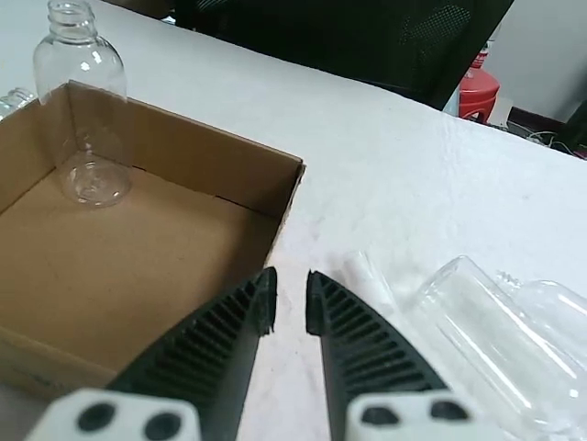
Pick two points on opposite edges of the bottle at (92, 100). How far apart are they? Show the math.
Real size: about 4.3 cm
Opposite edges: (42, 109), (126, 95)
Size in the image = sqrt((126 - 42)^2 + (109 - 95)^2) = 85 px
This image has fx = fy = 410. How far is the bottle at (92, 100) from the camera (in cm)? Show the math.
Depth = focal length * real size / size in the image = 410 * 4.3 / 85 = 20.7 cm
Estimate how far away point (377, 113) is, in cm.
41.5
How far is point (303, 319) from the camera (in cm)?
23.6
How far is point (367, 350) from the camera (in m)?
0.102
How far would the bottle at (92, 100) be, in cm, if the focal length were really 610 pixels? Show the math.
Depth = focal length * real size / size in the image = 610 * 4.3 / 85 = 30.9 cm
